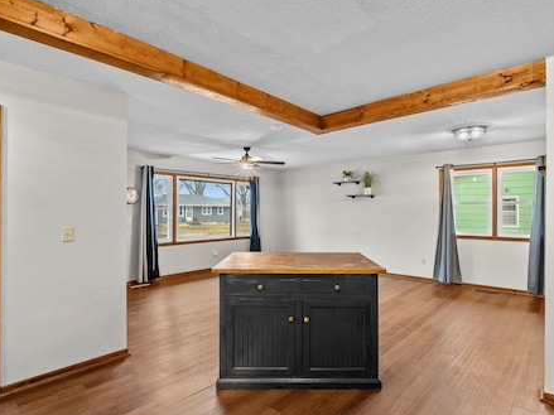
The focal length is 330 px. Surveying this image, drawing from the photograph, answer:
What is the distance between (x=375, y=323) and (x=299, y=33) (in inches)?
79.6

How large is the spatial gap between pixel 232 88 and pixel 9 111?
1.62 m

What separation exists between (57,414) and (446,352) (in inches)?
122

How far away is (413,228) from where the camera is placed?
599cm

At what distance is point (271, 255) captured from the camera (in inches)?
111

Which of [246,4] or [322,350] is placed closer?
[246,4]

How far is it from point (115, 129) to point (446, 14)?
8.79ft

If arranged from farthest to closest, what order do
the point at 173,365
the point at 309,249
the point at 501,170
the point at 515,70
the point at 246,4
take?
the point at 309,249
the point at 501,170
the point at 173,365
the point at 515,70
the point at 246,4

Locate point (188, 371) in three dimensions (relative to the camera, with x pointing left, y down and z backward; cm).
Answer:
(72, 135, -271)

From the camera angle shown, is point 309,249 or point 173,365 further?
point 309,249

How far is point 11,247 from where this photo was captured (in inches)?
97.0

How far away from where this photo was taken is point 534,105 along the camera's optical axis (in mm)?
3128

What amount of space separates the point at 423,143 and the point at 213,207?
4.41 metres

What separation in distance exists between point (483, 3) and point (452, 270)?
4.66 metres

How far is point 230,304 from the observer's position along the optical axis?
95.4 inches

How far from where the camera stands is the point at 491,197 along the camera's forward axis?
17.0ft

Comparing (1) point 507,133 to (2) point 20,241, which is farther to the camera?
(1) point 507,133

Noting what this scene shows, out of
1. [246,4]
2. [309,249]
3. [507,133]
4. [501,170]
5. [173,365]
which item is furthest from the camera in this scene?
[309,249]

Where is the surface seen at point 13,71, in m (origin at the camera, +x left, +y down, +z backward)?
(1.91, -0.99, -2.47)

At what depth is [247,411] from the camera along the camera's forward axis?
7.02 ft

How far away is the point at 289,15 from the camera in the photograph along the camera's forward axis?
182 centimetres

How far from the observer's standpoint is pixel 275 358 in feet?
7.93
